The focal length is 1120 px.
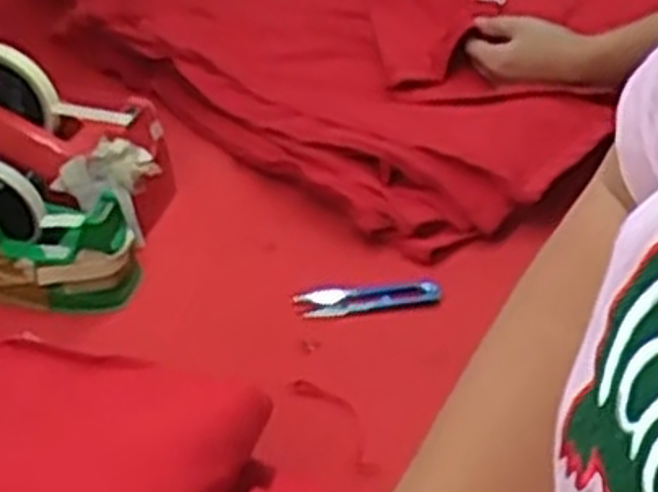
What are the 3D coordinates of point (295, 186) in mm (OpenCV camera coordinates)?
(-27, -48, 913)

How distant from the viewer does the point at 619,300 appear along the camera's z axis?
0.942 feet

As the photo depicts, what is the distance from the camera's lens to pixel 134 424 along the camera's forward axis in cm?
59.4

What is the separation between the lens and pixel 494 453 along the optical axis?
0.430 metres

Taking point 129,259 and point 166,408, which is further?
point 129,259

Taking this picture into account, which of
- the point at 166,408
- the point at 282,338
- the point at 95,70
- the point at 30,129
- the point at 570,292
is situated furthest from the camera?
the point at 95,70

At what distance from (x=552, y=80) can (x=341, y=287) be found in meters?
0.296

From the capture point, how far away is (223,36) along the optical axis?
3.411ft

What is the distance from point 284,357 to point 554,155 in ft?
0.972

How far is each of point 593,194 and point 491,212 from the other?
40.3 centimetres

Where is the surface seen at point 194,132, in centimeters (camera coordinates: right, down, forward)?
(-11.1, -9.4, 93.9)

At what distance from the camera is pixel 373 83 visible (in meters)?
1.025

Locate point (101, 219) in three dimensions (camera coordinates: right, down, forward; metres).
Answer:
(-0.156, -0.018, 0.775)

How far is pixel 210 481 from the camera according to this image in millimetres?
570

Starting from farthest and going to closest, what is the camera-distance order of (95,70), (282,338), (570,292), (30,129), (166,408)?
(95,70), (30,129), (282,338), (166,408), (570,292)

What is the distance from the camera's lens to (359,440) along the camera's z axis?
2.322 ft

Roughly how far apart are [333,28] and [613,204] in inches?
25.75

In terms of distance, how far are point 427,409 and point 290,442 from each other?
0.099 meters

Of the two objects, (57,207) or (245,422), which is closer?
(245,422)

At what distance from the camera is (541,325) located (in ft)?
1.480

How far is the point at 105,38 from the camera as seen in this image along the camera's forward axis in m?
1.046

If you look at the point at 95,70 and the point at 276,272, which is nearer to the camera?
the point at 276,272

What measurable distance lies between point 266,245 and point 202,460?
0.305 m
